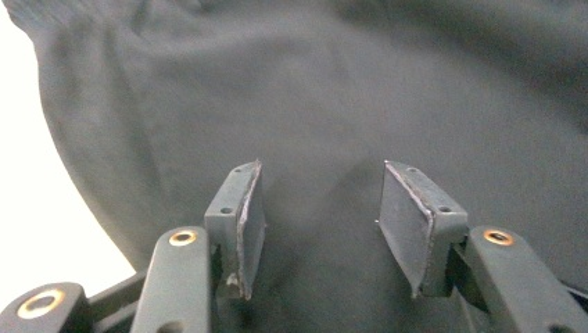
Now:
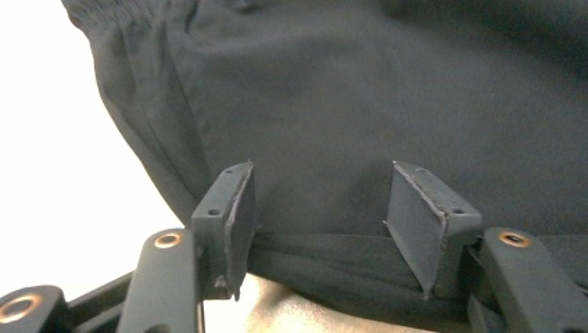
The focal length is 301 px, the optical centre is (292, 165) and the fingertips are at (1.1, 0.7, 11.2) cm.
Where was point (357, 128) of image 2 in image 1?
[316, 132]
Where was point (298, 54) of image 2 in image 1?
[252, 55]
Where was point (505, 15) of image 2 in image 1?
[446, 16]
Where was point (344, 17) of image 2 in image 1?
[296, 17]
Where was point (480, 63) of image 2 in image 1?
[425, 62]
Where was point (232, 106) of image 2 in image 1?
[184, 106]
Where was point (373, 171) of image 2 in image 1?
[342, 172]
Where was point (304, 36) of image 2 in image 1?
[257, 37]
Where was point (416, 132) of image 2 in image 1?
[372, 135]
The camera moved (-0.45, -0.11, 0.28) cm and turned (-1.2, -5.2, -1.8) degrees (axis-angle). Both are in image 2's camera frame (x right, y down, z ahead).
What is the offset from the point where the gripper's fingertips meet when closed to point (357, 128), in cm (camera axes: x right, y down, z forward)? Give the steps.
In image 1: (316, 132)
Lens distortion: small
Corrected for the turn = (316, 132) rotated by (1.2, 5.2, 1.8) degrees = (345, 126)
Shift in x = 345 - 357 = -12 px
Pixels from centre = 345 - 292 = 53 px
Depth = (focal length * move right - pixels from centre * move ahead) / shift = (301 * (-0.45) - 53 * 0.28) / (-12) = (-135.45 - 14.84) / (-12) = -150.29 / (-12) = 12.5 cm
Right of the camera = (x - centre x) * depth / focal length = (357 - 292) * 12.5 / 301 = 2.7 cm
Down from the camera = (y - centre y) * depth / focal length = (128 - 165) * 12.5 / 301 = -1.5 cm
Offset = (right, down, depth) - fingertips = (2.7, -1.5, 12.5) - (1.1, 0.7, 11.2) = (1.6, -2.2, 1.3) cm
Is that point where the fingertips would close? no
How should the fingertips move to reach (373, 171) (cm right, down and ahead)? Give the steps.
In image 1: (342, 172)
Lens distortion: small
Corrected for the turn = (342, 172) rotated by (1.2, 5.2, 1.8) degrees = (370, 168)
Shift in x = 370 - 373 = -3 px, too small to triangulate
Depth by eye: about 11.1 cm
Right of the camera = (x - centre x) * depth / focal length = (373 - 292) * 11.1 / 301 = 3.0 cm
Down from the camera = (y - centre y) * depth / focal length = (171 - 165) * 11.1 / 301 = 0.2 cm
Offset = (right, down, depth) - fingertips = (3.0, 0.2, 11.1) - (1.1, 0.7, 11.2) = (1.9, -0.5, -0.1) cm
Is that point where the fingertips would close? yes
